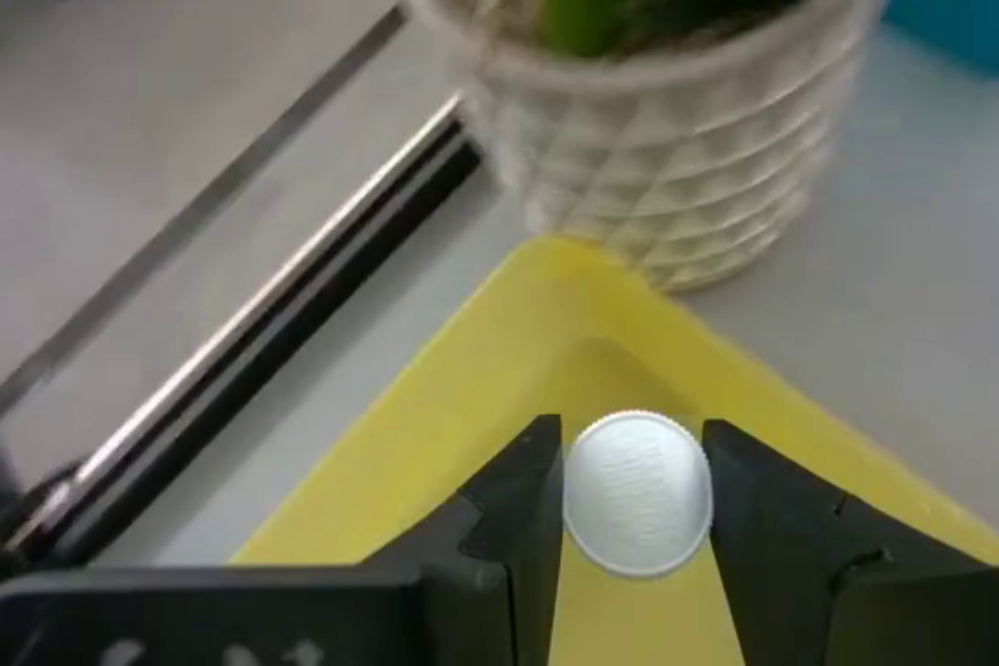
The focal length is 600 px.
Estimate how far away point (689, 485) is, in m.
0.098
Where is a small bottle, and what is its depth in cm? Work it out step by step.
Pixel: (635, 491)
Edges: (638, 411), (638, 578)
Span in the image = 578 - 411 = 167 px
Physical span: about 2.7 cm
Depth = focal length * physical span / span in the image = 600 * 2.7 / 167 = 9.7 cm
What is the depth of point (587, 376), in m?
0.242
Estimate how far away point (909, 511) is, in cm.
16.7
